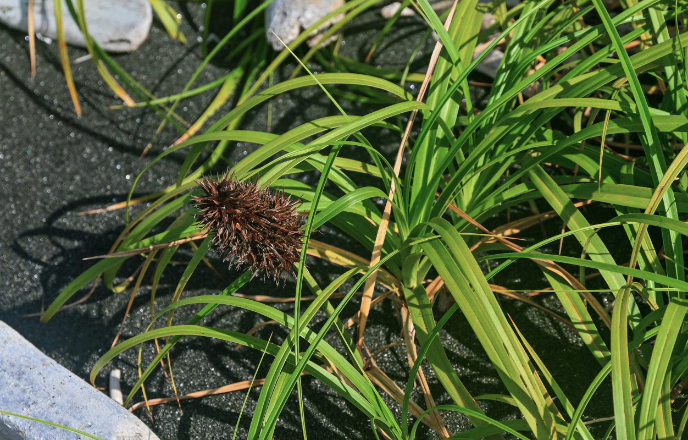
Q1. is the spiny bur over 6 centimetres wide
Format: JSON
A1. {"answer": false}

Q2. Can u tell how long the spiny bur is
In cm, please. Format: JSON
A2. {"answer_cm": 4.5}

